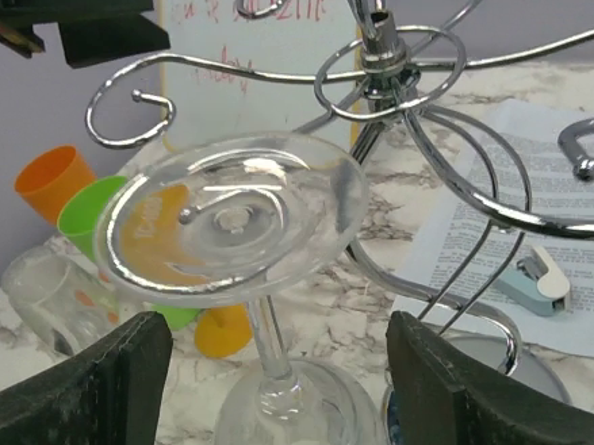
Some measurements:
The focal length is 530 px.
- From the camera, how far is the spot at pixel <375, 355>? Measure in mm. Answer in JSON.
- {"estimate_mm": 485}
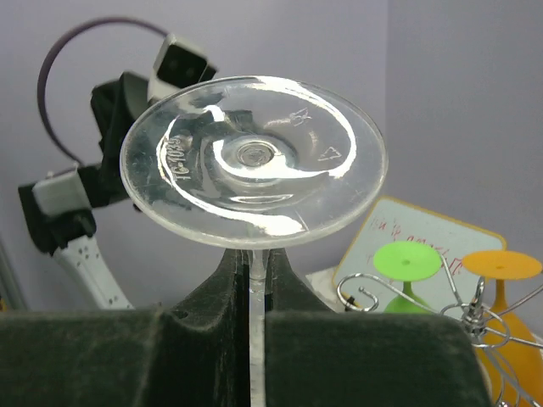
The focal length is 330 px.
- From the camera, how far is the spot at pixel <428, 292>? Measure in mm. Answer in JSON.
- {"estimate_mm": 680}
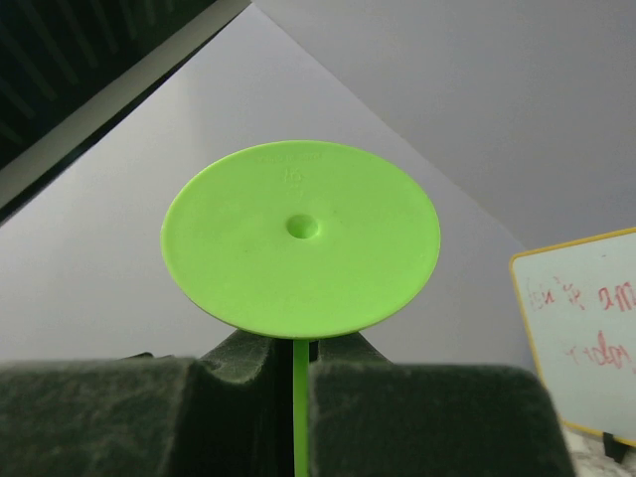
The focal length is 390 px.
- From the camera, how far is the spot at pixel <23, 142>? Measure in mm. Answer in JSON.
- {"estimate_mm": 2233}
